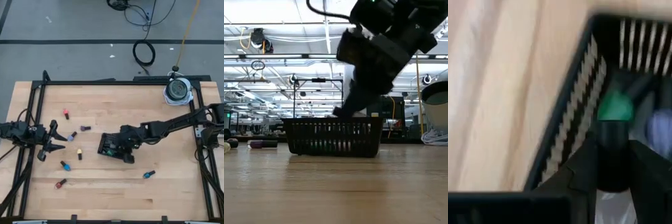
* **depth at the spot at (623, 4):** 20.1 cm
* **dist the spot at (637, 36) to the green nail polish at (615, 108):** 5.3 cm
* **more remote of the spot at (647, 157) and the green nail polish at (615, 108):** the green nail polish at (615, 108)
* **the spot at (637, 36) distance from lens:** 13.9 cm
